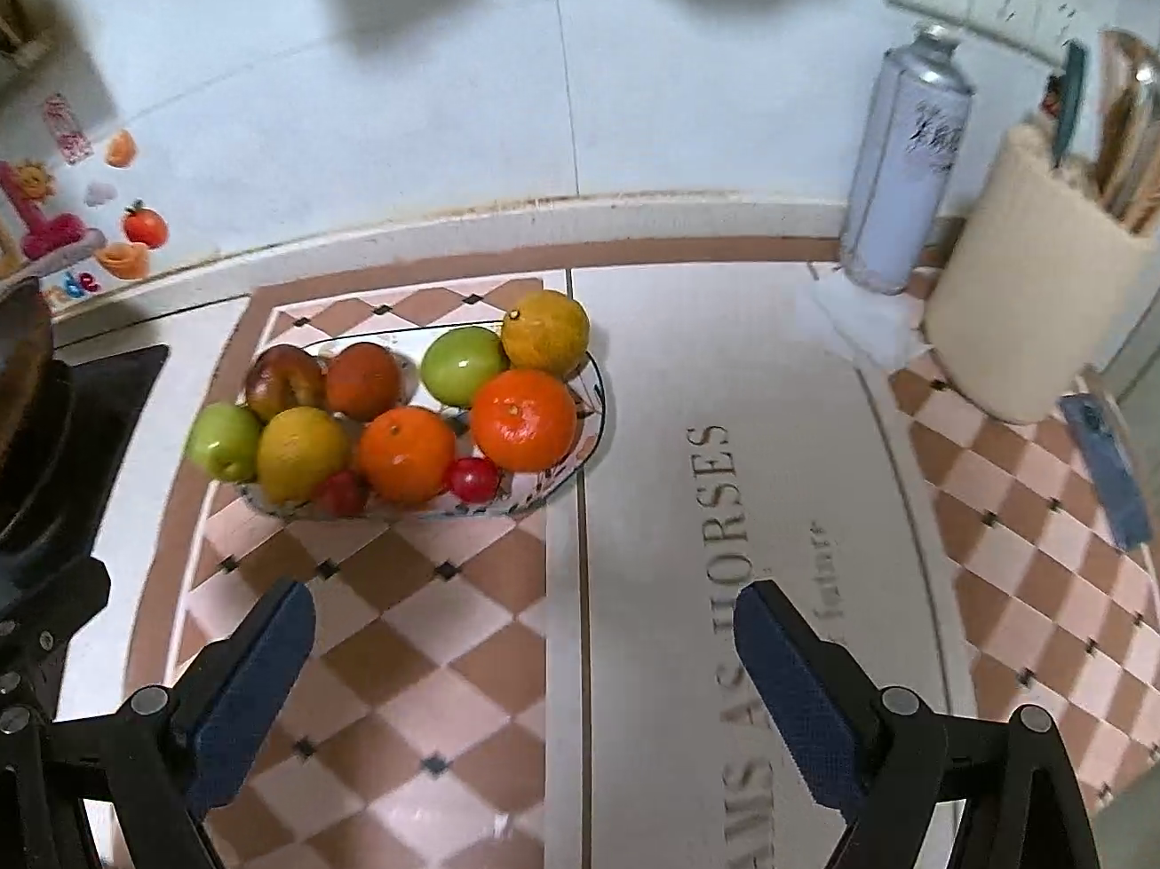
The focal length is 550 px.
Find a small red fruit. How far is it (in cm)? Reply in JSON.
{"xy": [473, 480], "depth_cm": 31.8}
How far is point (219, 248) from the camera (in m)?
0.485
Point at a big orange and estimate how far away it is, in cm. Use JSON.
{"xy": [523, 412], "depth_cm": 31.3}
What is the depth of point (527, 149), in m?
0.414
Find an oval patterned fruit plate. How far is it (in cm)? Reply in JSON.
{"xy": [523, 493], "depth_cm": 32.9}
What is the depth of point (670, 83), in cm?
35.5
